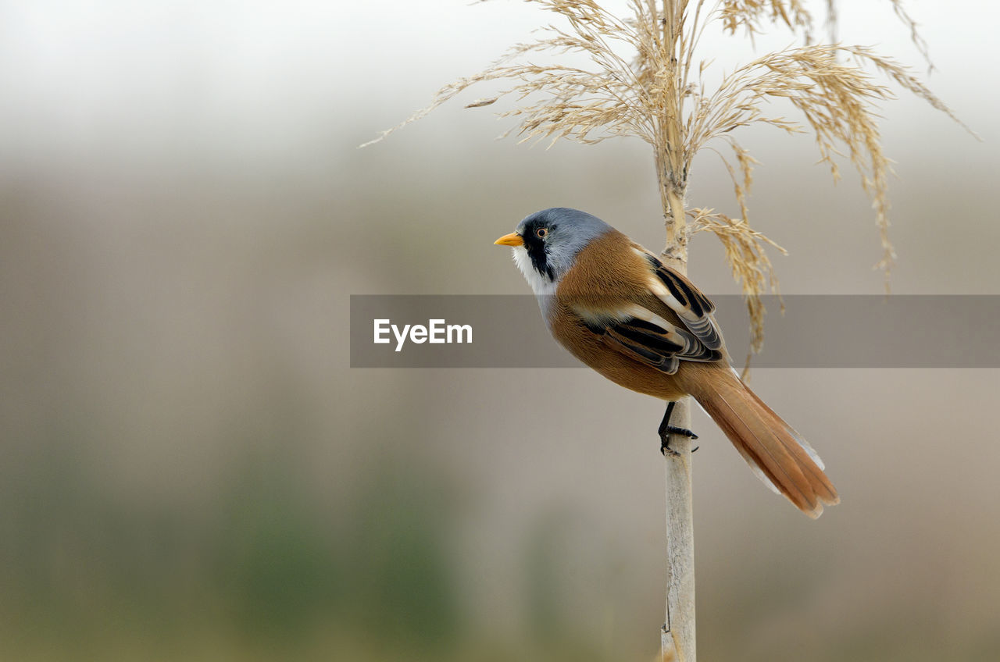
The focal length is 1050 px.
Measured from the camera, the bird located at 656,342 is 35.2 cm away.
